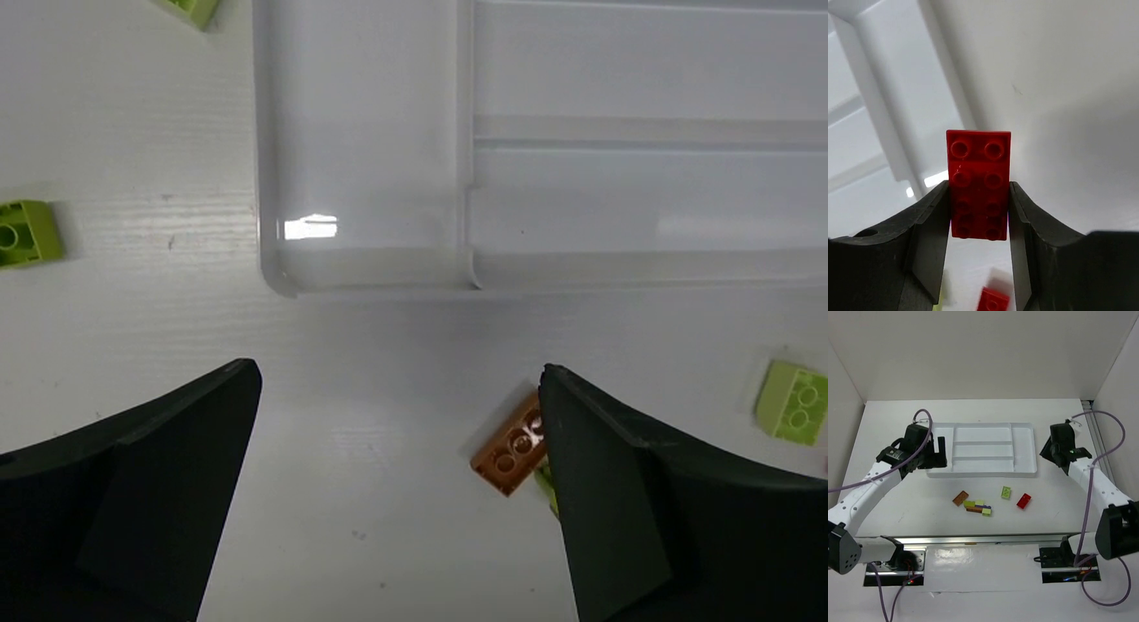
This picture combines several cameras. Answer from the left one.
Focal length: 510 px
the lime green brick located at (24, 233) forward separation from the fingertips along the approach axis ... 4.5 inches
the lime green brick located at (24, 233) L/R of the gripper ... left
